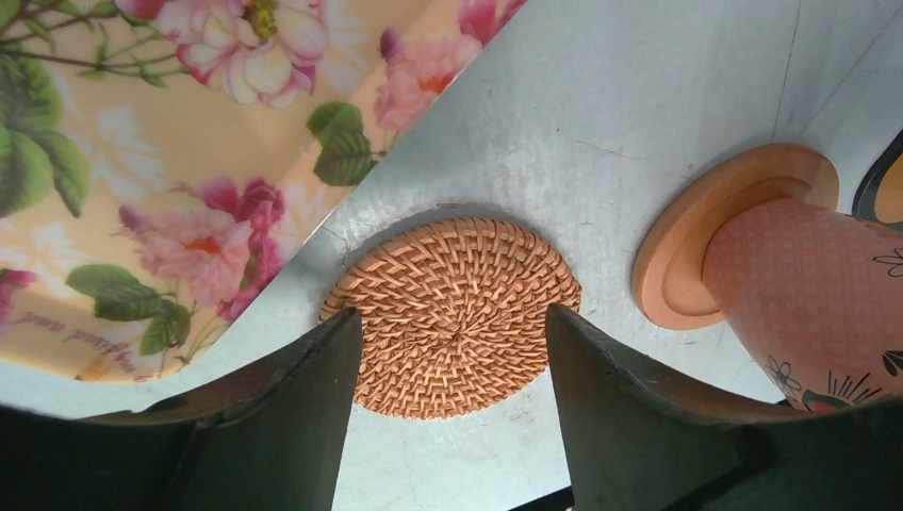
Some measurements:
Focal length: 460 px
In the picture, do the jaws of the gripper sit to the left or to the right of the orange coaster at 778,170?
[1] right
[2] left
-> [2]
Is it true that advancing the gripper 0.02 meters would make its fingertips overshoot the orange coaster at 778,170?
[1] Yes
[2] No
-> [2]
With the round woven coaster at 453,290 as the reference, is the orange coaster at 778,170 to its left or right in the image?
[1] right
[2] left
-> [1]
